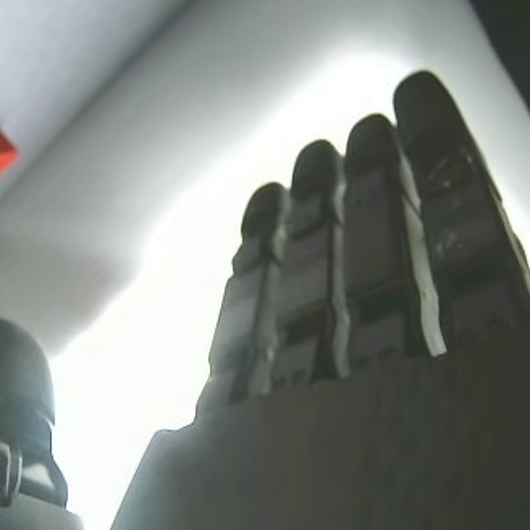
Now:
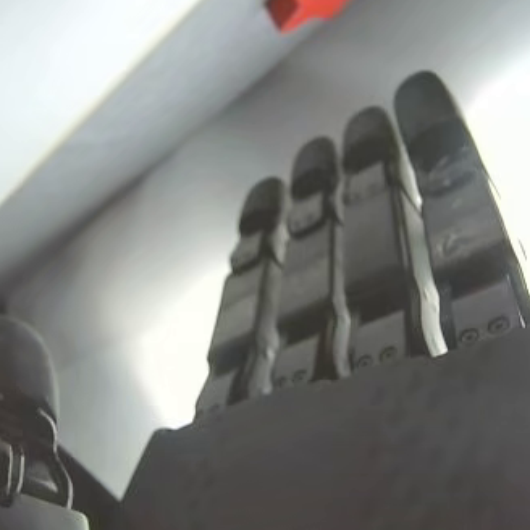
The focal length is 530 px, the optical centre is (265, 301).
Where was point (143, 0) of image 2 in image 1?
out of view
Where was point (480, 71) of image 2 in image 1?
[156, 230]
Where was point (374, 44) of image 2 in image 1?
[57, 210]
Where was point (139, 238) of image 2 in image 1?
out of view
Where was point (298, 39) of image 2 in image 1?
out of view
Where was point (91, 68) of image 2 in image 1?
out of view
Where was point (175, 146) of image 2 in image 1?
out of view
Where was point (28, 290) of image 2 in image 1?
out of view
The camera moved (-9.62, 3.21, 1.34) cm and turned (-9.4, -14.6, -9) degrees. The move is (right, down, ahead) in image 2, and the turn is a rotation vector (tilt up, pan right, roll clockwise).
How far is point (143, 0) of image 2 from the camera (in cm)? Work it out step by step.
In image 1: out of view, so can't triangulate
Estimated depth ≈ 18.8 cm
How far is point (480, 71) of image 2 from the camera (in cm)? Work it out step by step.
In image 1: (156, 230)
Lens distortion: small
With the camera's turn undone = (156, 230) rotated by (9.4, 14.6, 9) degrees = (310, 135)
Disparity in x = 310 - 480 = -170 px
Pixels from centre = 310 - 265 = 45 px
Depth = (focal length × move right - pixels from centre × move ahead) / disparity = (530 × (-9.62) - 45 × 1.34) / (-170) = (-5098.6 - 60.3) / (-170) = -5158.9 / (-170) = 30.3 cm
